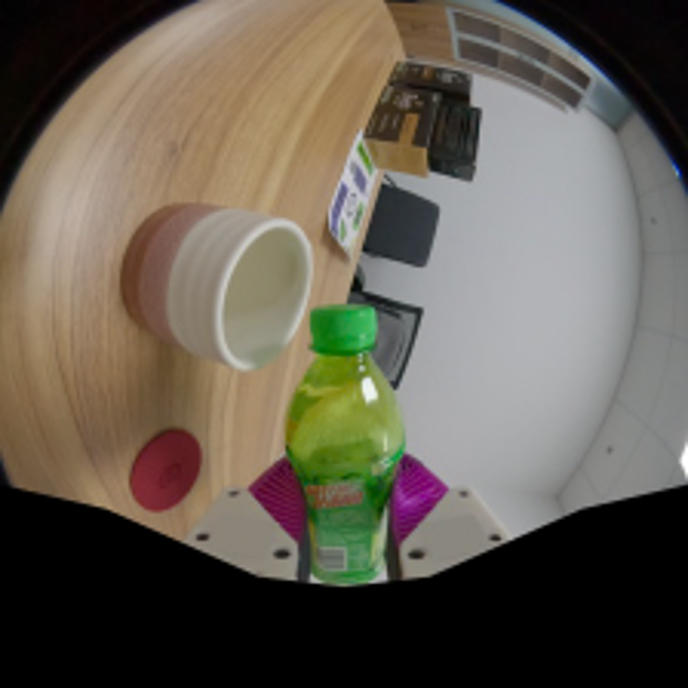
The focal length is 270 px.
Verify: the green plastic bottle seen at <348, 456> has smaller depth from the camera than the small flat pink disc seen at <164, 468>. (Y/N)

Y.

Verify: the white floor seen at <539, 277> has smaller depth from the camera than pixel <225, 231>. (Y/N)

N.

Verify: pixel <299, 502> has smaller depth from the camera than pixel <422, 354>. (Y/N)

Y.

Verify: pixel <244, 139> has smaller depth from the camera than pixel <327, 391>. (Y/N)

N.

Verify: pixel <207, 480> has smaller depth from the camera than pixel <545, 179>. (Y/N)

Y.

